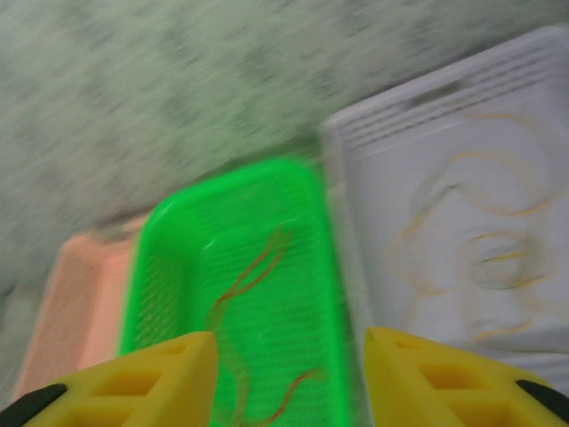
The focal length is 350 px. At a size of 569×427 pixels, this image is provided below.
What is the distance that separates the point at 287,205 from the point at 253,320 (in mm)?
153

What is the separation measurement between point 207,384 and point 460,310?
1.069ft

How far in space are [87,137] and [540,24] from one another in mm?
564

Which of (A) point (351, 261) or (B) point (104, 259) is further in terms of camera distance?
(B) point (104, 259)

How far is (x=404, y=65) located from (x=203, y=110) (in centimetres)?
25.3

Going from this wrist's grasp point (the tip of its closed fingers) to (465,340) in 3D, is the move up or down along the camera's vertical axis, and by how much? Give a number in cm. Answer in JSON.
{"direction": "down", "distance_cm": 8.6}

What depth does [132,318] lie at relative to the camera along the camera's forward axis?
0.41 meters

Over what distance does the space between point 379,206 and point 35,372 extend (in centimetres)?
53.3

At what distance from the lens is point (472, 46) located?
0.41 m

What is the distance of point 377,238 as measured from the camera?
0.41m

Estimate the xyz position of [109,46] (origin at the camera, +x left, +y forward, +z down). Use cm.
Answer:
(17.9, 34.9, -17.0)

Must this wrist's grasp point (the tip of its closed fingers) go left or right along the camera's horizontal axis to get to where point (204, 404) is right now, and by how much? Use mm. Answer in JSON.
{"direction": "left", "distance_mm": 20}

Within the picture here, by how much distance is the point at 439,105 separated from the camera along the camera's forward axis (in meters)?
0.41

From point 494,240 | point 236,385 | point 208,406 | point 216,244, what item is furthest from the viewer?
point 216,244

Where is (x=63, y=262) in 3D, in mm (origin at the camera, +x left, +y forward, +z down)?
(362, 560, 80)

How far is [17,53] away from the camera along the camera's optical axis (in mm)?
342

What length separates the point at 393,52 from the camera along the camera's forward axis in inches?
15.75

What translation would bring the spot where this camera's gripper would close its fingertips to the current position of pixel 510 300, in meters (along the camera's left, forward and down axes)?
(-0.212, 0.233, 0.046)

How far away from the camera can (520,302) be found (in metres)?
0.32

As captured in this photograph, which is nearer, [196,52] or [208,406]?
[208,406]

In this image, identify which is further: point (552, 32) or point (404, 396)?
point (552, 32)

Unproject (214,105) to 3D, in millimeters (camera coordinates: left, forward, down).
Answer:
(88, 429, -134)

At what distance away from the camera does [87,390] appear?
0.06 m

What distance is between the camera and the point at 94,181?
513 millimetres

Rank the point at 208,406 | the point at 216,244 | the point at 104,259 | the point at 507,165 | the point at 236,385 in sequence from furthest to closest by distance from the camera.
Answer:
1. the point at 104,259
2. the point at 216,244
3. the point at 236,385
4. the point at 507,165
5. the point at 208,406

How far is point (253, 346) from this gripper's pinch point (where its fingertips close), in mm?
357

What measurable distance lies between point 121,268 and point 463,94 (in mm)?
580
